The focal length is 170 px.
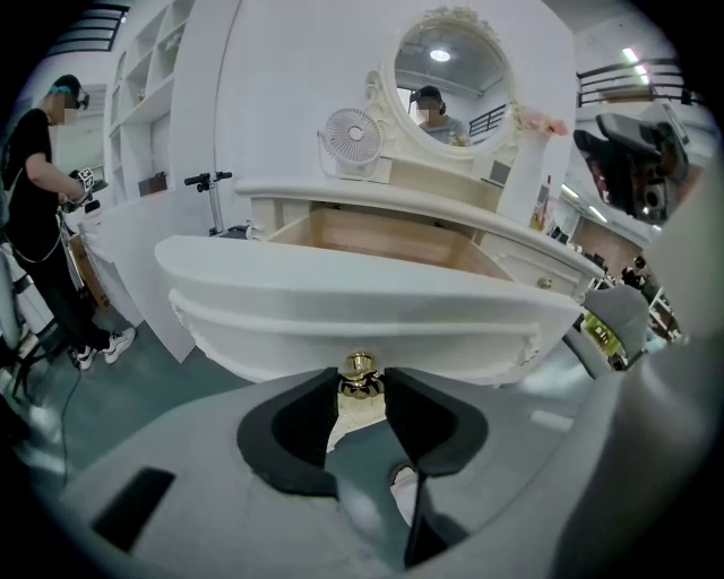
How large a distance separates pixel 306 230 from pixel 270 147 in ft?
1.984

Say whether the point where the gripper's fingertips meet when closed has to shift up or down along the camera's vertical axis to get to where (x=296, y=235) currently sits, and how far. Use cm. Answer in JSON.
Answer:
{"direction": "up", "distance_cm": 13.3}

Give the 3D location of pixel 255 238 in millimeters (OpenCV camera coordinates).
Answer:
(-227, -102, 322)

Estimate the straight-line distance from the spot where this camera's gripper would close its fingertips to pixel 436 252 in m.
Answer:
0.319

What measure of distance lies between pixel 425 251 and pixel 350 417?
0.368 meters

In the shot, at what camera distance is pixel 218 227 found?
62.7 cm

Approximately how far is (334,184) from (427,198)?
15.0 cm

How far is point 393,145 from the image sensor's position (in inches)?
19.53

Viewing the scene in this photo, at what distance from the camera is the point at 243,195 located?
0.261 metres

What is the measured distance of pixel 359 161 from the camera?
360 mm

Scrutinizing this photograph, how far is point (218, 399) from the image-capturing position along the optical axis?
50mm

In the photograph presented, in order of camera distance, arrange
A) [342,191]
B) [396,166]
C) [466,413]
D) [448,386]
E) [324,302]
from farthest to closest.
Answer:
[396,166]
[342,191]
[324,302]
[448,386]
[466,413]

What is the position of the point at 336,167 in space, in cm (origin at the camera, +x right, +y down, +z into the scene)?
(-6.2, -28.4, 36.1)

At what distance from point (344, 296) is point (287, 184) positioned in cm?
25.8

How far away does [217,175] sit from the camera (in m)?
0.503

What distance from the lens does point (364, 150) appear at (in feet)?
1.159

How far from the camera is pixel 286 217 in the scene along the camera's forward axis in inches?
12.78

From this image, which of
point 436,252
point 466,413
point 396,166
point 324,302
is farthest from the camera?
point 396,166

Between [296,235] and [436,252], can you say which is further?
[436,252]

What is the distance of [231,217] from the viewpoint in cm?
74.3

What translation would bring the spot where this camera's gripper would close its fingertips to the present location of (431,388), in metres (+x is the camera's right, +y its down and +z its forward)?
(0.024, -0.006, -0.042)

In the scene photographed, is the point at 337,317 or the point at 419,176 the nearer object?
the point at 337,317

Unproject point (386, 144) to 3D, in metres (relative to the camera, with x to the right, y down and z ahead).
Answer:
(0.085, -0.499, 0.496)

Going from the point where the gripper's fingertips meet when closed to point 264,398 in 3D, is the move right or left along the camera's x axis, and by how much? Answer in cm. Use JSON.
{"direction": "left", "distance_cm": 4.8}

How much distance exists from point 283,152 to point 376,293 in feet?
2.557

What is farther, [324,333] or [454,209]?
[454,209]

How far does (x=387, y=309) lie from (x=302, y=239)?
230mm
